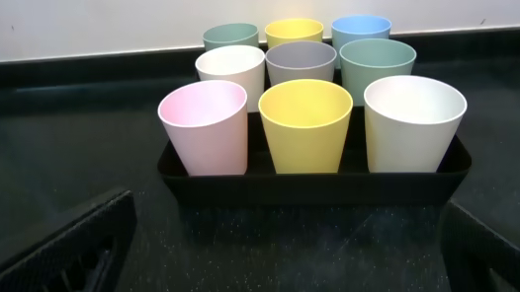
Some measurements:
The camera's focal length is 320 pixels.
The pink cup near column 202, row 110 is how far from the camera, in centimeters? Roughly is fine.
about 31 cm
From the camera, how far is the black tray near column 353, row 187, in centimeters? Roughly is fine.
about 27 cm
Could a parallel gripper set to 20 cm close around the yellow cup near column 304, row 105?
yes
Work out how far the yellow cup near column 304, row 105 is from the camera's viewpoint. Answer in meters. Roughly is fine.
about 0.31 m
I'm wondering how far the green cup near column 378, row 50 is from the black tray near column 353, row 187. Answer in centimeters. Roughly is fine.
about 18 cm
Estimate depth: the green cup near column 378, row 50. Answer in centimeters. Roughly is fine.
about 38 cm
